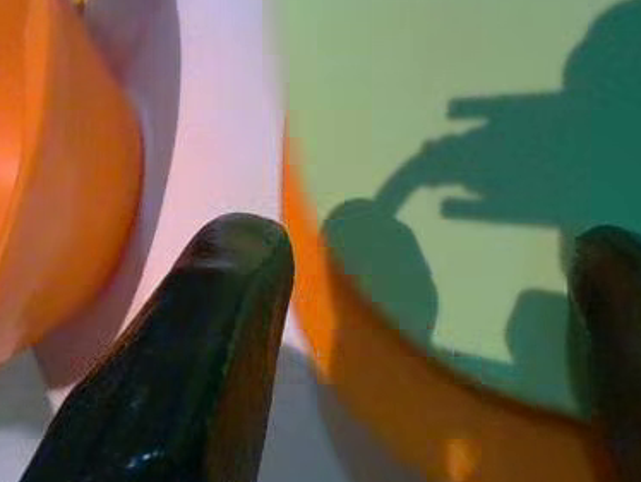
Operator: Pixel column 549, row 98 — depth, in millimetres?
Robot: 116
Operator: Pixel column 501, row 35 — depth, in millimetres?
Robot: 126
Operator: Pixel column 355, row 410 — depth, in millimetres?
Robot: 129
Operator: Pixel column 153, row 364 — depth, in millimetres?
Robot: 69
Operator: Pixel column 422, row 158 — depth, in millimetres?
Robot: 134
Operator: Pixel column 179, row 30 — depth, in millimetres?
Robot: 266
